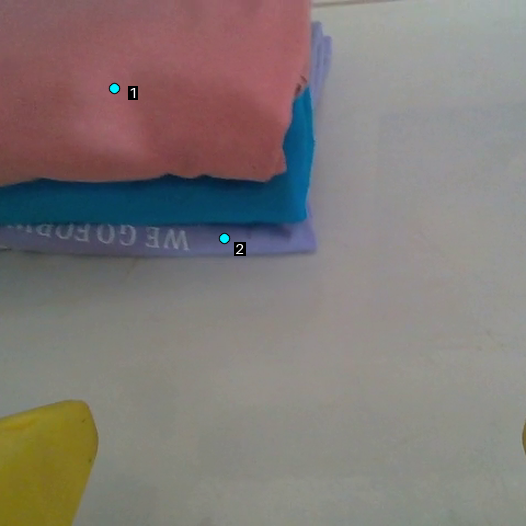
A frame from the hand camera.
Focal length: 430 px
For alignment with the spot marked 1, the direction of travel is left.
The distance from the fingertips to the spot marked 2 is 10.8cm.
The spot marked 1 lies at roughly 14.6cm from the camera.
